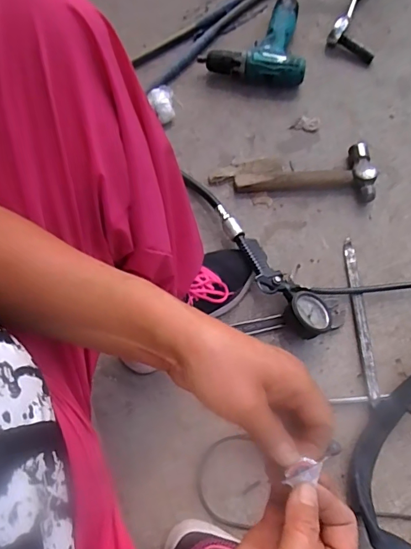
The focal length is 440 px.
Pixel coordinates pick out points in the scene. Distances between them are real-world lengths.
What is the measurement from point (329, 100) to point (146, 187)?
589 mm

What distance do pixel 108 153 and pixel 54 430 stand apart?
0.729 ft

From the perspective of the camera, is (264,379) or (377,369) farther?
(377,369)

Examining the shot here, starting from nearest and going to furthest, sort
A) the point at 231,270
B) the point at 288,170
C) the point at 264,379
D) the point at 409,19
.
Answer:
1. the point at 264,379
2. the point at 231,270
3. the point at 288,170
4. the point at 409,19

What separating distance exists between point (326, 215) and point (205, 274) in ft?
0.880

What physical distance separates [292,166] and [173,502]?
0.598 metres

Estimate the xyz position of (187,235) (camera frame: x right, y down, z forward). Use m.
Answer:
(-0.021, -0.046, 0.545)

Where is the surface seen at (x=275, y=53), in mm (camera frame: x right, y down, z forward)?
(136, -417, 871)

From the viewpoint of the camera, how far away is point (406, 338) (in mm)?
715

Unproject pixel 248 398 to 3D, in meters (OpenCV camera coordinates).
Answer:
(0.028, 0.078, 0.273)

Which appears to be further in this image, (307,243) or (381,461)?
(307,243)

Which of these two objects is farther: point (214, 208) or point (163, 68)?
point (163, 68)

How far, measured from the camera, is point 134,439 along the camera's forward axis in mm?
668

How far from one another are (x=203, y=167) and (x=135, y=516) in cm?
58.1

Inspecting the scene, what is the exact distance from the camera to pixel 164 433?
66.9 centimetres

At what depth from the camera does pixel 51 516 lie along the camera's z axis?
0.220 meters

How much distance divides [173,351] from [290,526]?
12.8 centimetres

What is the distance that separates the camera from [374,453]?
0.629m

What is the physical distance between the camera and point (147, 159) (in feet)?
1.397

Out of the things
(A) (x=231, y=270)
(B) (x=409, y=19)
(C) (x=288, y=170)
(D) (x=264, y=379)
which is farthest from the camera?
(B) (x=409, y=19)

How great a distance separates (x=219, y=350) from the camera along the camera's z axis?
11.02 inches

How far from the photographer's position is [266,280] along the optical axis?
27.40 inches

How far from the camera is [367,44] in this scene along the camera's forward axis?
2.988 feet
